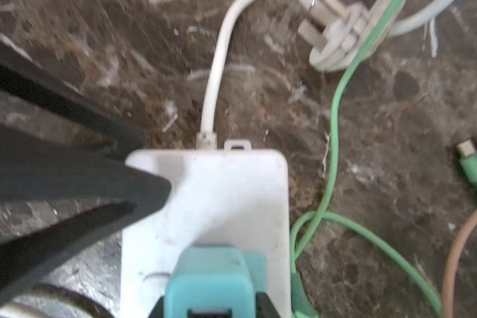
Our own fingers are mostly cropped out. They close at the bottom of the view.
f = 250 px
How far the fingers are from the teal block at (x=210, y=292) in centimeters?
About 2.9 cm straight-line.
